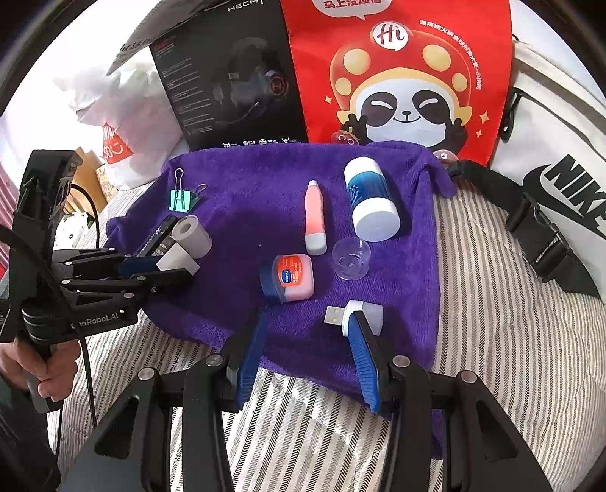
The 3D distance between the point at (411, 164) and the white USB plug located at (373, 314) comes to 0.149 m.
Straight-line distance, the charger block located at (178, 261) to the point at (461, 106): 0.307 m.
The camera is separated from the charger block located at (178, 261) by 0.174 m.
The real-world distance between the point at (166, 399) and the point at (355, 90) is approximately 0.272 m.
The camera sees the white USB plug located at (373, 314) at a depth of 0.129 m.
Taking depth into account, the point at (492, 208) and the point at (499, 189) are 0.024 m apart.
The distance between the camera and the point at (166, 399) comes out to 0.059 m.
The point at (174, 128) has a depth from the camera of 0.296 m.
